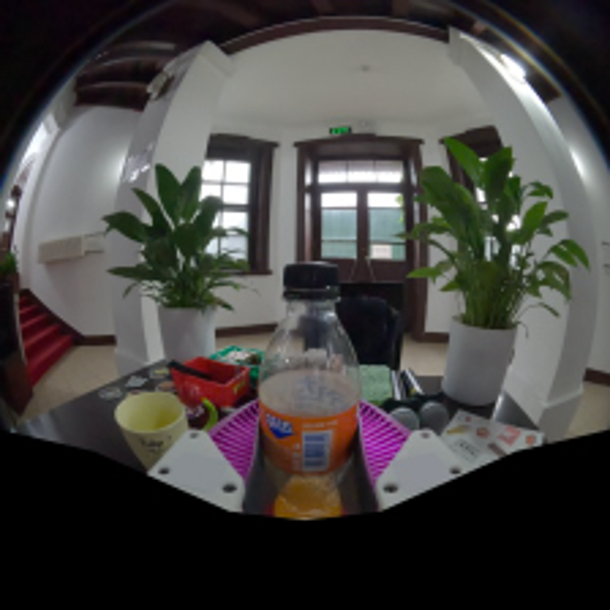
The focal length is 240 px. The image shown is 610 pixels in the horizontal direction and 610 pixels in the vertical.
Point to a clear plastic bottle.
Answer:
(311, 396)

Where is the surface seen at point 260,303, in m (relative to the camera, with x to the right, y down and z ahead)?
(-0.706, -0.001, 3.571)

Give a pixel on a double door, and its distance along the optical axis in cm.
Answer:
(358, 211), 342.9 cm

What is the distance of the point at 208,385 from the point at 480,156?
375.4 cm

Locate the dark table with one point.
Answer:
(83,418)

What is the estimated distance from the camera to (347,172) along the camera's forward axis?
3402 mm

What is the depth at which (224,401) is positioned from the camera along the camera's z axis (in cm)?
37.7

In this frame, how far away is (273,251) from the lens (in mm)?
3520

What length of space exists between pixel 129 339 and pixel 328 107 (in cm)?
355.4

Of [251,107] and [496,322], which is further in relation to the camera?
[251,107]

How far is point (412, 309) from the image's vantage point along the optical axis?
3.403m

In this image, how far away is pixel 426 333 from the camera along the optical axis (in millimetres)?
3147

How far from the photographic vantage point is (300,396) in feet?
0.307

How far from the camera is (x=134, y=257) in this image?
1.018m

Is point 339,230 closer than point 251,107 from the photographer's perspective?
No

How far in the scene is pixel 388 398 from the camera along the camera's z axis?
1.052 feet

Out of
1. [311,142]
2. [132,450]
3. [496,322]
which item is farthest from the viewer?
[311,142]

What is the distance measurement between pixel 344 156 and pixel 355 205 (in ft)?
3.024

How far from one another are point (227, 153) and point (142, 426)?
393.6 cm

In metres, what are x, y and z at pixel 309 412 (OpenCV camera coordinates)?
(0.001, 0.046, 0.093)
